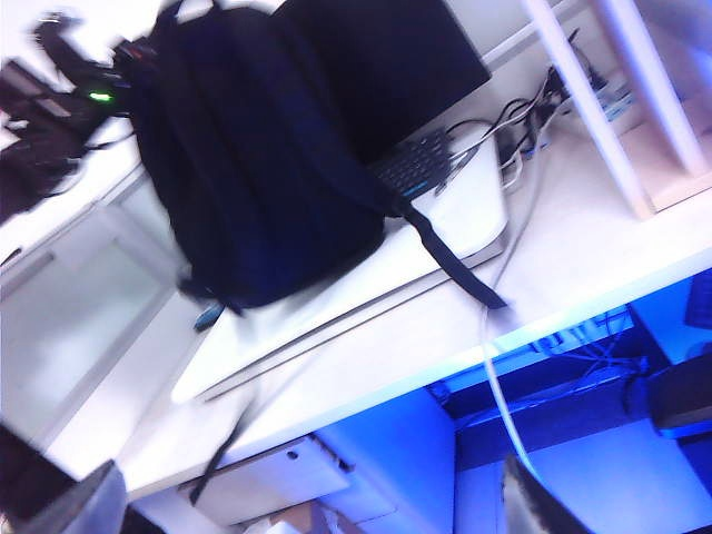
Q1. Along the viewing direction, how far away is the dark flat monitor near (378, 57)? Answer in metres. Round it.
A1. approximately 0.92 m

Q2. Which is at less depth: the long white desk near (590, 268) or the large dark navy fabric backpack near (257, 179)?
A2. the long white desk

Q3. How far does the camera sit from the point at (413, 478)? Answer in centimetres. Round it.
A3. approximately 121 cm

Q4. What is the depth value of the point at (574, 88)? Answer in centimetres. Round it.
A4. approximately 52 cm

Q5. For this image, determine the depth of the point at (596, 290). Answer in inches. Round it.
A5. approximately 22 in

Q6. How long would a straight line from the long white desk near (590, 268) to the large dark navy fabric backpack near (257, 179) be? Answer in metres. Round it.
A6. approximately 0.47 m

